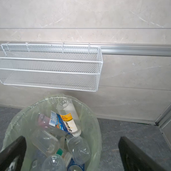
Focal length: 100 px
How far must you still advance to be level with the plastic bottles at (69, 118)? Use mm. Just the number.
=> 186
